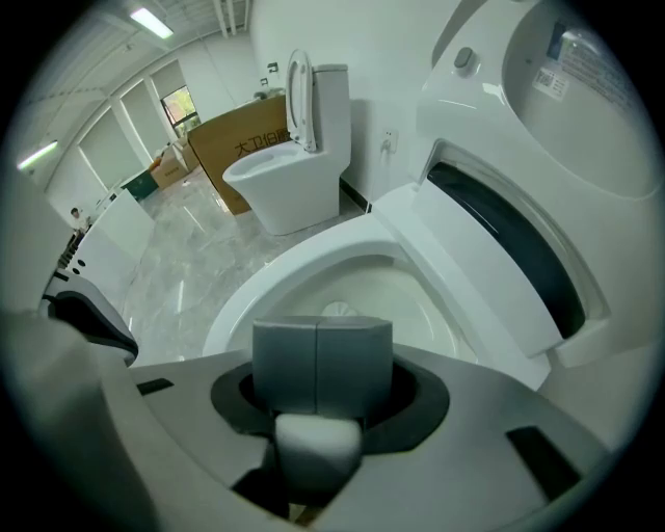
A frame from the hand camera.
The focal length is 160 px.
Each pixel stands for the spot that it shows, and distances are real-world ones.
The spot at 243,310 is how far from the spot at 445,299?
0.306 m

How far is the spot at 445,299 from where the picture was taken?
0.198 m

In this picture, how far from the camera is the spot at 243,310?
0.222 m

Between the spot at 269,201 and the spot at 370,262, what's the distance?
0.562 m

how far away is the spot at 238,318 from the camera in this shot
0.215 m

